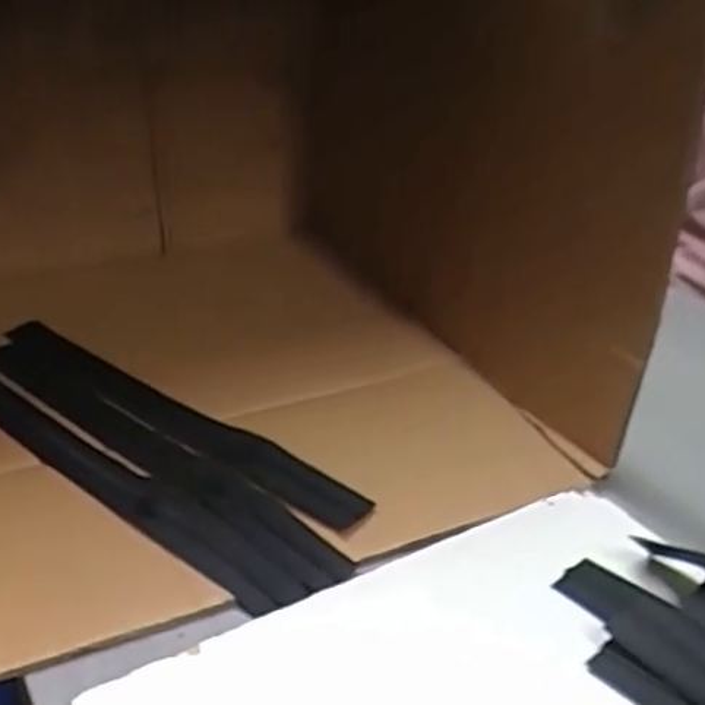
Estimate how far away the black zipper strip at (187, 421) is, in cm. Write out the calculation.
Edges: (16, 326), (362, 519)
Actual size ≈ 27.0 cm
Size in pixels = √((362 - 16)² + (519 - 326)²) = 396 px
Focal length ≈ 870 px
Depth = focal length × actual size / size in pixels = 870 × 27.0 / 396 = 59.3 cm
